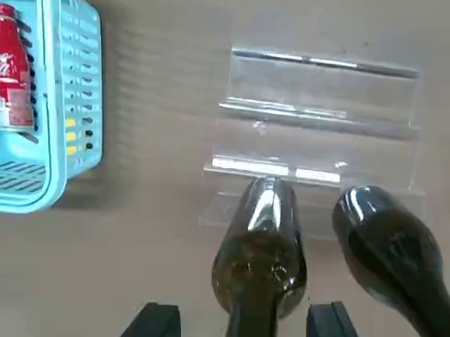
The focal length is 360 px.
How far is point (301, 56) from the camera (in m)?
0.552
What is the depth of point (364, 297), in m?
0.646
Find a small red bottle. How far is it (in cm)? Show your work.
Position in the image: (9, 61)
Opposite edges: (2, 4), (16, 130)
Size in the image = √((16 - 2)² + (130 - 4)²) = 127 px
True size ≈ 18.3 cm
Distance = focal length × true size / size in the image = 360 × 18.3 / 127 = 51.9 cm
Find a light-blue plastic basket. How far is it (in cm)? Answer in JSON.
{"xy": [21, 170], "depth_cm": 55.8}
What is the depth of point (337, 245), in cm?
62.5
